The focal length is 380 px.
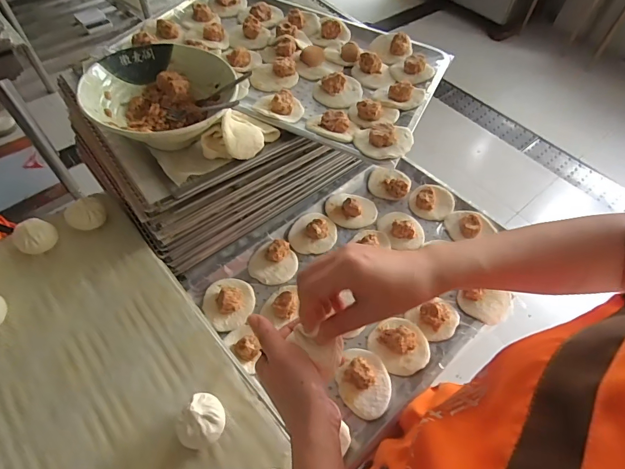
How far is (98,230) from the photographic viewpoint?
0.602 m

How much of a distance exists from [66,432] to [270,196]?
44.7cm

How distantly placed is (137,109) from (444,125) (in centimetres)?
182.2

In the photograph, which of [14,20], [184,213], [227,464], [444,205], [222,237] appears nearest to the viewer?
[227,464]

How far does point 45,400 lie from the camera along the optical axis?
17.91 inches

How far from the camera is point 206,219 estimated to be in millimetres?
620

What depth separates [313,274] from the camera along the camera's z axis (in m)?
0.325

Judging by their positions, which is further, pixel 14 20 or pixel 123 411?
pixel 14 20

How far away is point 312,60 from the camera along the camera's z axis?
751 mm

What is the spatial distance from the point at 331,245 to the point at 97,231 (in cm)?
40.4

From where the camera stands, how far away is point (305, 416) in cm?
29.5

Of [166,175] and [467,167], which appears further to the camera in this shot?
[467,167]

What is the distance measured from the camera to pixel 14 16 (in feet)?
5.478

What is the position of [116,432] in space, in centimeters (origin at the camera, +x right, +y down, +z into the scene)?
(-23.0, 23.2, 44.4)

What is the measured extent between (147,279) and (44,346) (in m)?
0.148

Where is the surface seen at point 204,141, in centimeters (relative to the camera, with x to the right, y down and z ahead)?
(-16.1, -13.9, 56.4)

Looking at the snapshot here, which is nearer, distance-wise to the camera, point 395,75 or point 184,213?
point 184,213

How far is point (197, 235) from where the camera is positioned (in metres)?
0.626

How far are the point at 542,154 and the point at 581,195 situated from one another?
0.289m

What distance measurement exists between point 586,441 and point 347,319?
182 millimetres

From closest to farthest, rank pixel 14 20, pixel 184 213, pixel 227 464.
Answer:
pixel 227 464
pixel 184 213
pixel 14 20

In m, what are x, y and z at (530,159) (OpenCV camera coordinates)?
(1.127, -0.389, 1.958)

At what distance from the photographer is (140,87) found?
601 mm
